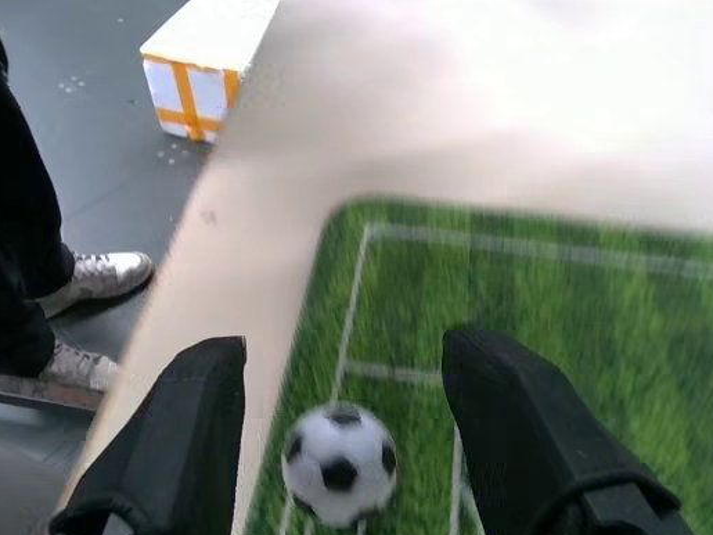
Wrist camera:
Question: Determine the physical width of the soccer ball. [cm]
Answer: 2.2 cm.

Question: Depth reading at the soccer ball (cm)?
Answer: 10.1 cm.

